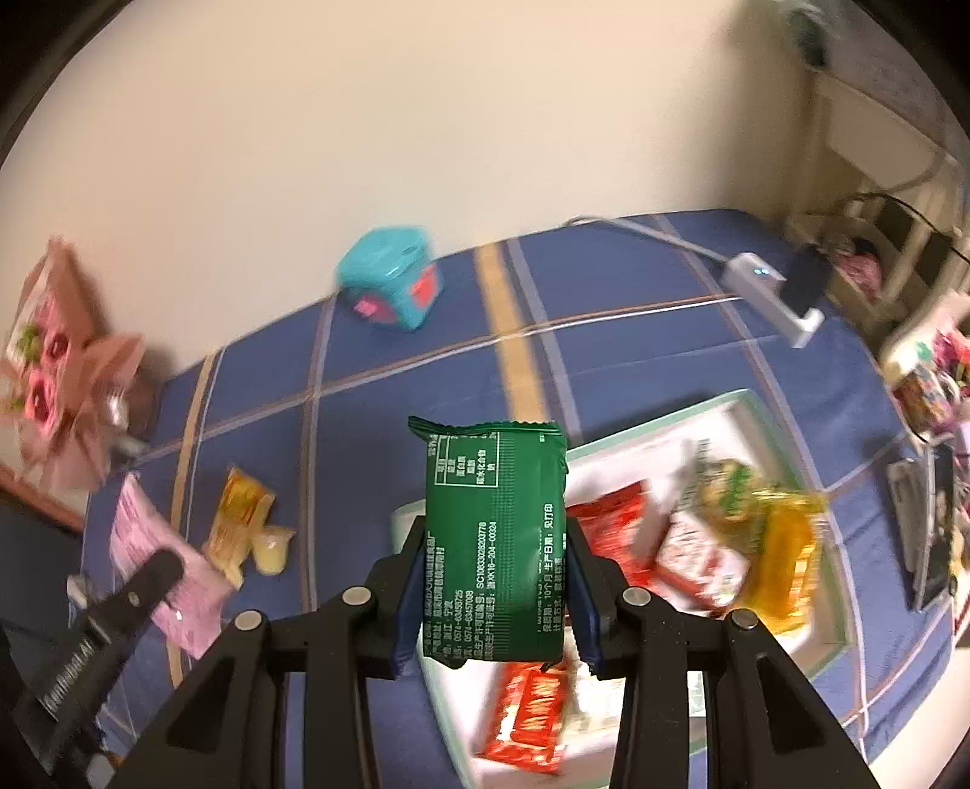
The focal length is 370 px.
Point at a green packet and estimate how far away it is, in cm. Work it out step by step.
Pixel: (496, 477)
Edge pixels: (426, 541), (565, 536)
Size in the image = sqrt((565 - 426)^2 + (541 - 536)^2) = 139 px
Real size: about 3.8 cm
Distance = focal length * real size / size in the image = 370 * 3.8 / 139 = 10.1 cm
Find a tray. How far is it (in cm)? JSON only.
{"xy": [655, 450], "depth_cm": 26.8}
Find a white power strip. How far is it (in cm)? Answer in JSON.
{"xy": [749, 278], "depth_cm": 30.1}
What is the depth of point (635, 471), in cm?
26.4
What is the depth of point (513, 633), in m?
0.087
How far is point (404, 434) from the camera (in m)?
0.316
